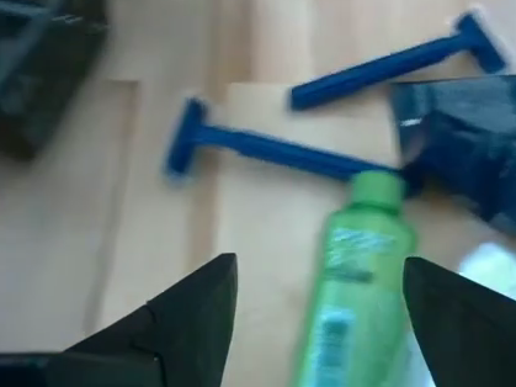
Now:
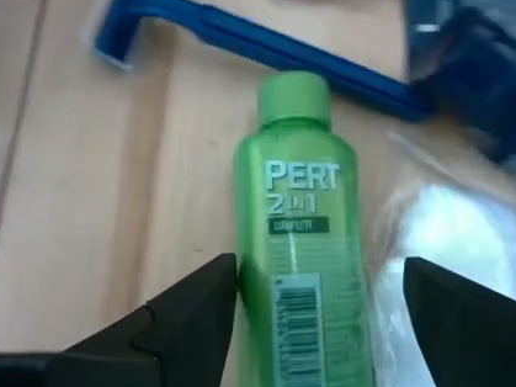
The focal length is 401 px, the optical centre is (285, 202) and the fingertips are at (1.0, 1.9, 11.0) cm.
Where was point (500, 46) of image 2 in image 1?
[463, 133]
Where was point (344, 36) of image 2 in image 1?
[344, 137]
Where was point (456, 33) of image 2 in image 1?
[426, 127]
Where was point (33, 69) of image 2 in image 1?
[121, 189]
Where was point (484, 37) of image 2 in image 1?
[448, 128]
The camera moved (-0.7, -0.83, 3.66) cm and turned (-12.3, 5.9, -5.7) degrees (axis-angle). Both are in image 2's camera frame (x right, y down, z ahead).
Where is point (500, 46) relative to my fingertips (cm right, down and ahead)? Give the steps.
In image 1: (463, 133)
Lens distortion: small
Without the rotation = (463, 133) rotated by (12.3, -5.9, 5.7) degrees = (434, 61)
Shift in x = 434 − 500 = -66 px
Pixels from centre = 434 − 285 = 149 px
Depth = (focal length × move right − pixels from centre × move ahead) / shift = (401 × (-0.7) − 149 × 3.66) / (-66) = (-280.7 − 545.34) / (-66) = -826.04 / (-66) = 12.5 cm
Right of the camera = (x − centre x) × depth / focal length = (500 − 285) × 12.5 / 401 = 6.7 cm
Down from the camera = (y − centre y) × depth / focal length = (46 − 202) × 12.5 / 401 = -4.9 cm
Offset = (right, down, depth) − fingertips = (6.7, -4.9, 12.5) − (1.0, 1.9, 11.0) = (5.7, -6.8, 1.5) cm
Is that point where the fingertips would close? no
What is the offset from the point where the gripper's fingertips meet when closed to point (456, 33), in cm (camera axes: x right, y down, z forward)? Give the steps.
In image 1: (426, 127)
Lens distortion: small
Without the rotation = (426, 127) rotated by (12.3, -5.9, 5.7) degrees = (399, 50)
Shift in x = 399 − 456 = -57 px
Pixels from centre = 399 − 285 = 114 px
Depth = (focal length × move right − pixels from centre × move ahead) / shift = (401 × (-0.7) − 114 × 3.66) / (-57) = (-280.7 − 417.24) / (-57) = -697.94 / (-57) = 12.2 cm
Right of the camera = (x − centre x) × depth / focal length = (456 − 285) × 12.2 / 401 = 5.2 cm
Down from the camera = (y − centre y) × depth / focal length = (33 − 202) × 12.2 / 401 = -5.1 cm
Offset = (right, down, depth) − fingertips = (5.2, -5.1, 12.2) − (1.0, 1.9, 11.0) = (4.2, -7.0, 1.2) cm
Is that point where the fingertips would close? no
